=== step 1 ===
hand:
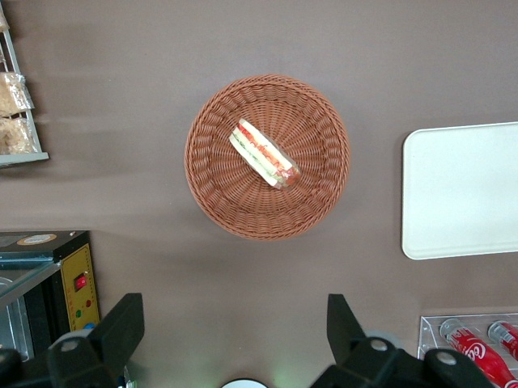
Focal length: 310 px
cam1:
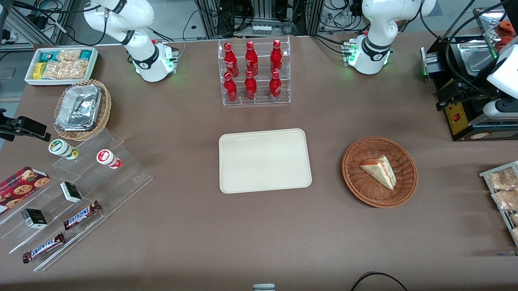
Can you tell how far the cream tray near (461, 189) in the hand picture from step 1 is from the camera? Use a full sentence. From the look of it, the cream tray near (461, 189) in the hand picture from step 1 is 62.3 centimetres from the camera.
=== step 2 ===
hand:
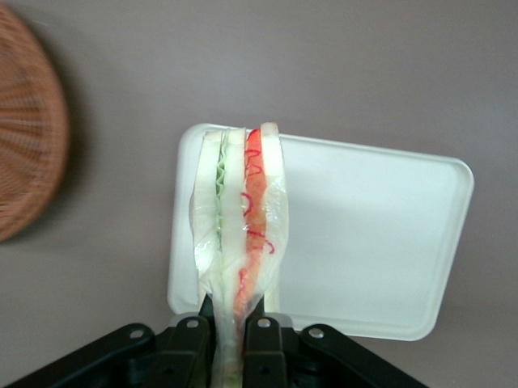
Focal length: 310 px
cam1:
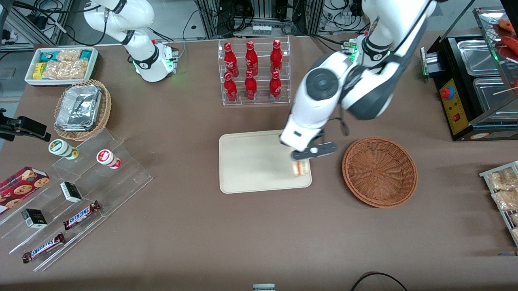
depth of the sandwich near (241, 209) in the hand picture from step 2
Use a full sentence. The camera's distance to the sandwich near (241, 209) in the hand picture from step 2 comes out to 16.1 centimetres.
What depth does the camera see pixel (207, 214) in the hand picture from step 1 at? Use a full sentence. Pixel (207, 214) in the hand picture from step 1 appears at a camera distance of 57.6 centimetres.
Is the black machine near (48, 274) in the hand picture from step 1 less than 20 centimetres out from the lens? No
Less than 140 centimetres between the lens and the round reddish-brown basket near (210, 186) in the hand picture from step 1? Yes
